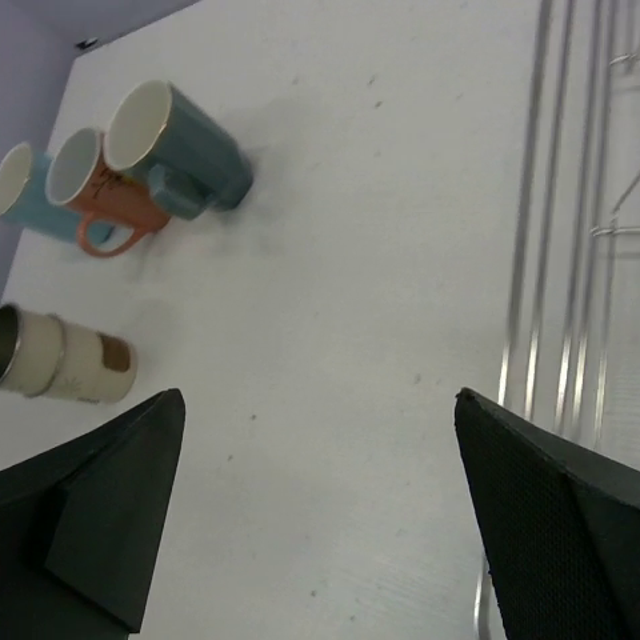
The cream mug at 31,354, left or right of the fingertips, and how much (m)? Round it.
0.24 m left.
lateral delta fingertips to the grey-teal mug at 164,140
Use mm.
119 mm left.
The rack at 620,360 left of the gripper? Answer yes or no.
No.
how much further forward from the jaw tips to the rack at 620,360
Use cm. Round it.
Roughly 9 cm.
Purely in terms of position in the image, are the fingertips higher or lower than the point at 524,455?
Higher.
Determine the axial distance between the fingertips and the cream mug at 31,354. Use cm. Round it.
Roughly 18 cm.
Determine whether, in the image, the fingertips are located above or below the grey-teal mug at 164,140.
Below.
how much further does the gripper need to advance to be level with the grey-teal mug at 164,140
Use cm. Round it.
Roughly 28 cm.
